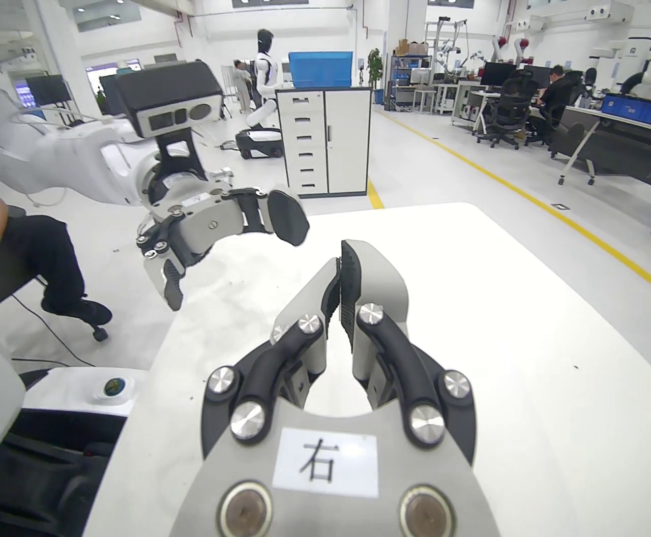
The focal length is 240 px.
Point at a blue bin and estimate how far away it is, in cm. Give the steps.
Location: (320, 68)
Endpoints: (290, 70), (351, 68)
Size in pixels = √((351 - 290)² + (70 - 68)²) = 61 px
Actual size ≈ 49.5 cm
Distance = focal length × actual size / size in pixels = 240 × 49.5 / 61 = 194.8 cm
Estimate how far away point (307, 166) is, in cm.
220.2
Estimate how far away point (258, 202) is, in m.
0.23
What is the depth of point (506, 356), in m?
0.27
